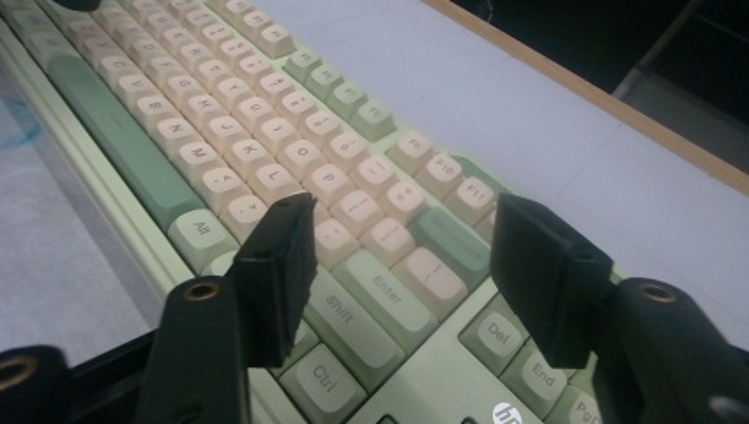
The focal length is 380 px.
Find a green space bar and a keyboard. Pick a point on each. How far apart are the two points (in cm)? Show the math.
Green space bar: at (166, 198), depth ≈ 14.5 cm
Keyboard: at (204, 119), depth ≈ 17.7 cm
Difference in the image plane ≈ 3.8 cm
Depth difference = 17.7 - 14.5 = 3.2 cm
Total distance = √(difference in the image plane² + depth difference²) = √(3.8² + 3.2²) = 5.0 cm
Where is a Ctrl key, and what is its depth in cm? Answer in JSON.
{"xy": [318, 382], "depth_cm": 11.5}
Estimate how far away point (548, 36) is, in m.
1.51
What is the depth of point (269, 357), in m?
0.07
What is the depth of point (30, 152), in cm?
17.8
